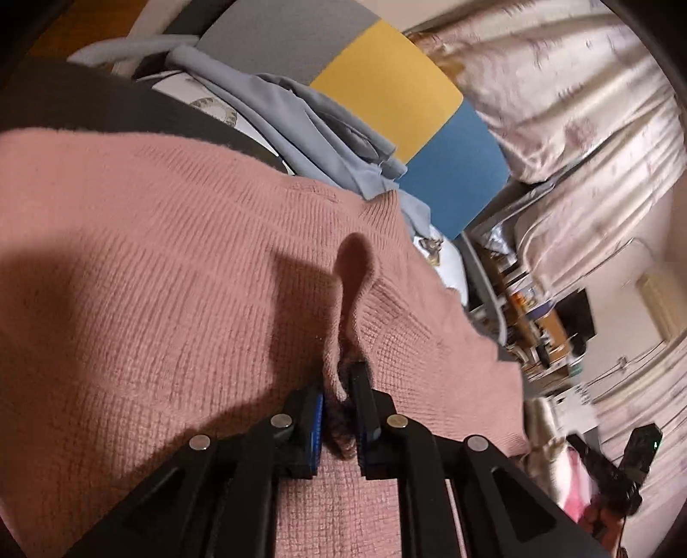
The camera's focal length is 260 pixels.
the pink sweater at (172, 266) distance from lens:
0.090 m
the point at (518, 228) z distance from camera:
1.071 m
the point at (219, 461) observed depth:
0.060 m
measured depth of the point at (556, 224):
1.011 m
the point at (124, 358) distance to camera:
0.063 m
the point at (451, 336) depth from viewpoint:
0.252 m
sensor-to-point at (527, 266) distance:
1.173 m
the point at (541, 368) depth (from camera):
1.451 m
